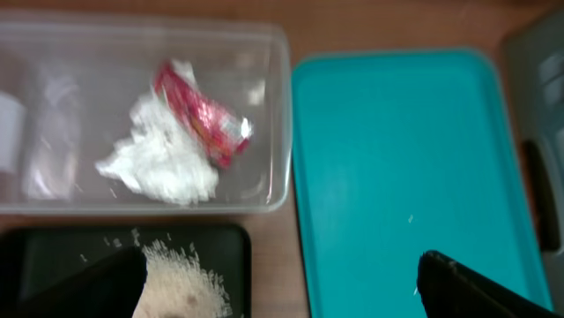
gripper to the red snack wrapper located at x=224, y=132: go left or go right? Left
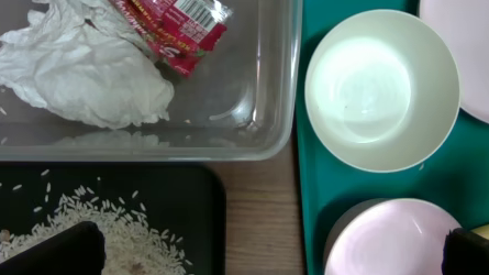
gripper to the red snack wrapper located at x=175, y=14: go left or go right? Left
